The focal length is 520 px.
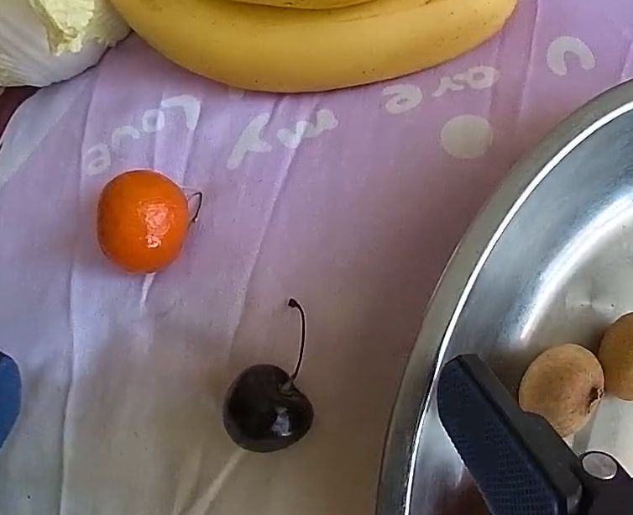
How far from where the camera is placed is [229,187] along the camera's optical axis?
193mm

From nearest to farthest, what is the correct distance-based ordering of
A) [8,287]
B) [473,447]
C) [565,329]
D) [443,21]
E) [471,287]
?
[473,447], [471,287], [565,329], [443,21], [8,287]

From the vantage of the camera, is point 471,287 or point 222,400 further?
point 222,400

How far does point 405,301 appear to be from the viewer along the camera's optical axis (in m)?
0.17

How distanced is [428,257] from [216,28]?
0.11m

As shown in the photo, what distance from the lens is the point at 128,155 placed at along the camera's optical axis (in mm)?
204

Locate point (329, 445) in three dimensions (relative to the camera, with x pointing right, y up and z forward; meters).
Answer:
(0.006, -0.061, 0.159)

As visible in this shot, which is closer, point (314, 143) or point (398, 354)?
point (398, 354)

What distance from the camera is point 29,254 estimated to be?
8.00 inches

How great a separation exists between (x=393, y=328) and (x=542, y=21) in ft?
0.46

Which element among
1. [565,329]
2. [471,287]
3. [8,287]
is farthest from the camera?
[8,287]

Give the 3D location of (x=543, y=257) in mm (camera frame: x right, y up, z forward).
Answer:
(71, -1, 150)

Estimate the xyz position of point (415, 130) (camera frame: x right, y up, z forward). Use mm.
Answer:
(37, 45, 181)

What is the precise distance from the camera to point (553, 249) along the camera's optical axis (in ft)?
0.50

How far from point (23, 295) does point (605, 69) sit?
10.24 inches

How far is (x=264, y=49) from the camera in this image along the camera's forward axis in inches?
7.16

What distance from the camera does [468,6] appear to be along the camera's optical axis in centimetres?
17.4

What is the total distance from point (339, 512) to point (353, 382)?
43mm

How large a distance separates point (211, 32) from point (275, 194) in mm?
67

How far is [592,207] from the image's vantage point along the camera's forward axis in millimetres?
150

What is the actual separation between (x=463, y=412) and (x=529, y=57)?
142mm

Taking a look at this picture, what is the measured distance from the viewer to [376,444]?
0.513 ft
